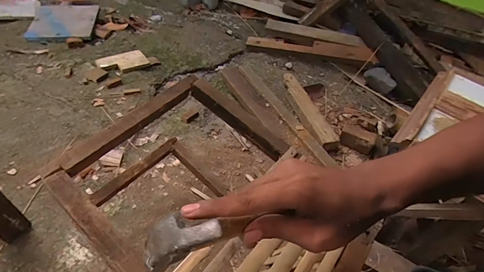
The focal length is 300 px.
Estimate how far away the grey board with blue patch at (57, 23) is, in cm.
127.4
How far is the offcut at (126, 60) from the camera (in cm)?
113.9
